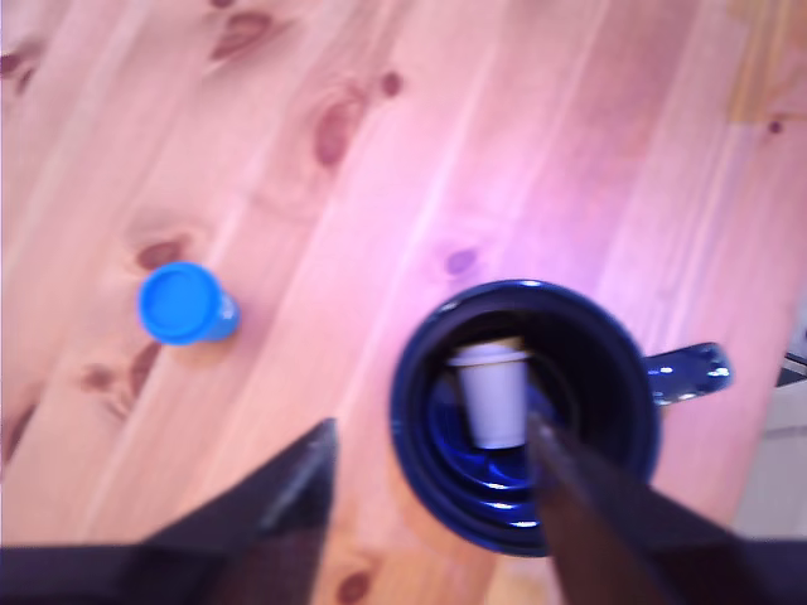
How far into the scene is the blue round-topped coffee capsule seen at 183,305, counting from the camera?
Around 24.5 cm.

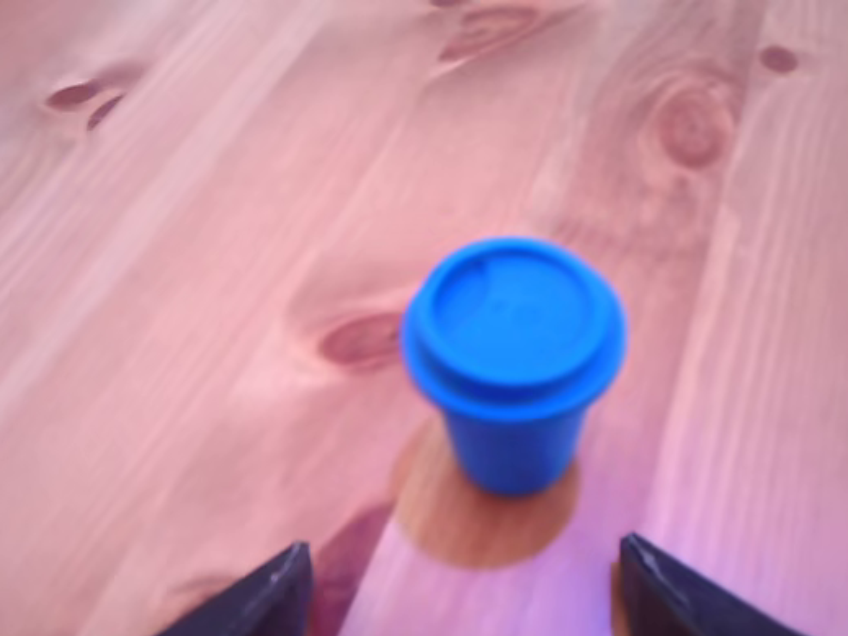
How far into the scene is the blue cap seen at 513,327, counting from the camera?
Around 11.8 cm.

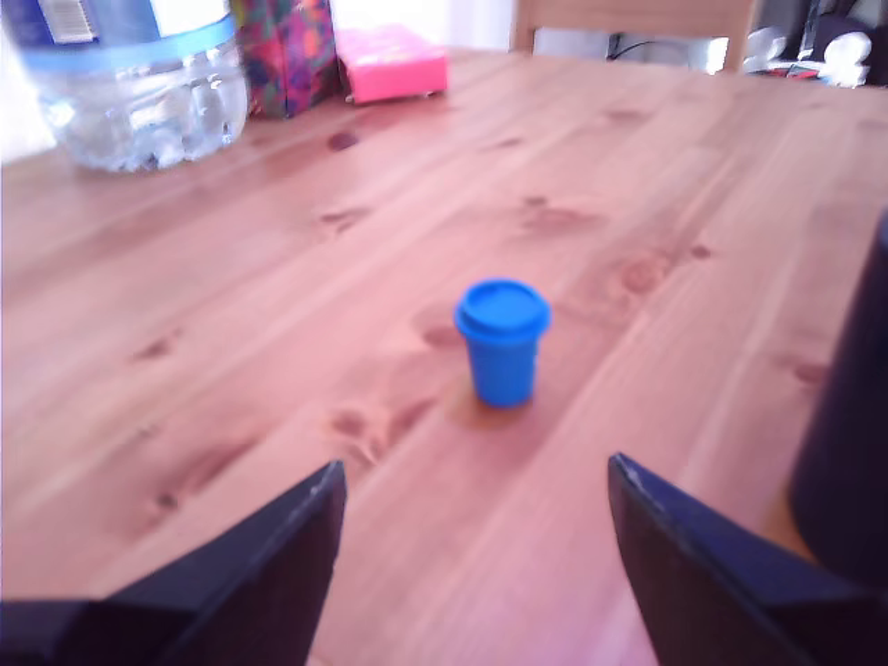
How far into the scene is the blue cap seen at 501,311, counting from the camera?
Around 23.3 cm.

